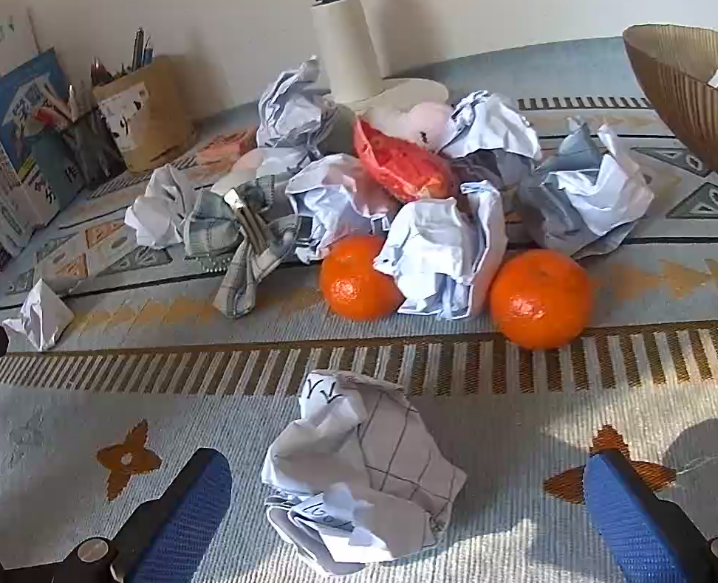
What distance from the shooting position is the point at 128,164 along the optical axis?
484mm

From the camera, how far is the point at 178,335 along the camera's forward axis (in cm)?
23.9

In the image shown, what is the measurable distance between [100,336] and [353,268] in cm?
18.7

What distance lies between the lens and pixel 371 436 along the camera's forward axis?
122 millimetres

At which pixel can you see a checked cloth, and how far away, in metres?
[241, 239], 0.251 metres

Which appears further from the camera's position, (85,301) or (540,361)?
(85,301)

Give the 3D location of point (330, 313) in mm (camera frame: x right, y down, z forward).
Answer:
(-14, 10, 218)

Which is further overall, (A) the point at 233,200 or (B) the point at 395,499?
(A) the point at 233,200

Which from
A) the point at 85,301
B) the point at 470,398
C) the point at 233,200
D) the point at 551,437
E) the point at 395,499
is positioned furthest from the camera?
the point at 85,301

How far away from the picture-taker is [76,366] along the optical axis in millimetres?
248

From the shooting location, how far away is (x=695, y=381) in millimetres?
136

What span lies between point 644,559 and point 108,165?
63.7 centimetres

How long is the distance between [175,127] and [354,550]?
0.494 m

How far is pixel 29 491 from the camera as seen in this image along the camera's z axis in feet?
0.597

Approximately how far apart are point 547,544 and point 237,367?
0.153 m

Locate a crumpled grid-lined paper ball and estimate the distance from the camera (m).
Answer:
[362,499], 0.109 m

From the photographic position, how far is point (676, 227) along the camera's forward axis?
199 millimetres

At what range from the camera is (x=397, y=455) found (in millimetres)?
123

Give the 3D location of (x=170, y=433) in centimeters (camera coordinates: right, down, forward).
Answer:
(-8.7, 6.3, 18.9)
